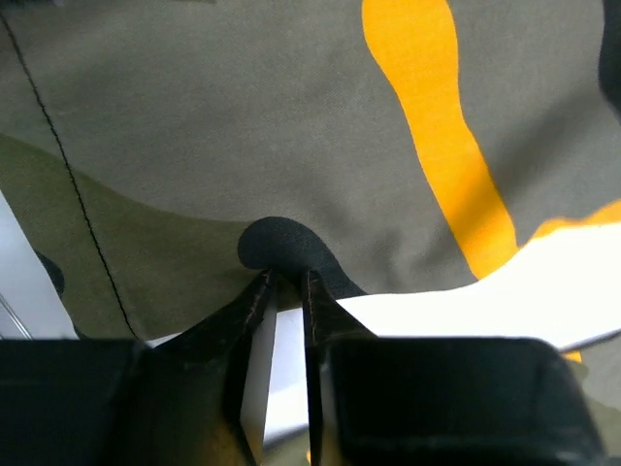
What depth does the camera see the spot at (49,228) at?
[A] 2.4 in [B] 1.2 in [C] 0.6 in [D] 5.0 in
D
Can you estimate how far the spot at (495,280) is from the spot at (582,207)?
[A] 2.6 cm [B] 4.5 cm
B
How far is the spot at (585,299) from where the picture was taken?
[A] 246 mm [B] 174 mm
B
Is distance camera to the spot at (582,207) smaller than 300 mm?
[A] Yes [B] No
A
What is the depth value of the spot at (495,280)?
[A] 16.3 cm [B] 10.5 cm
A
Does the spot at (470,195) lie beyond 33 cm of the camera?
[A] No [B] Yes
A
